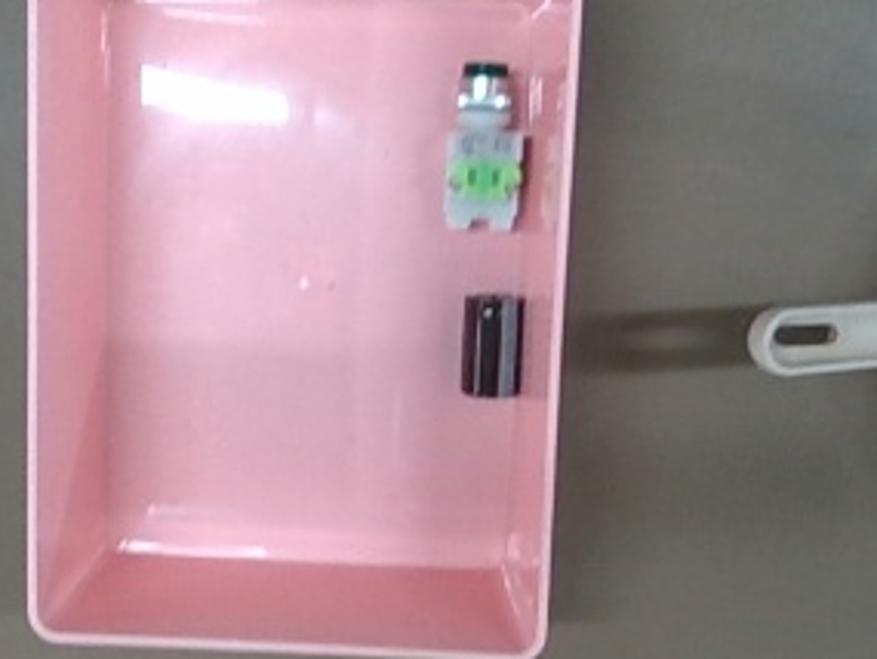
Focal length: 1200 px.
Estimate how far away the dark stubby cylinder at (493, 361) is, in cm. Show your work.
True size: about 5.4 cm
Edge pixels: (493, 294), (493, 398)
Size in pixels = 398 - 294 = 104 px
Distance from the camera = focal length * true size / size in pixels = 1200 * 5.4 / 104 = 62.3 cm
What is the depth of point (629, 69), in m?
0.616
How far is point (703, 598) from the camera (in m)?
0.644
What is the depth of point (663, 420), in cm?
63.5
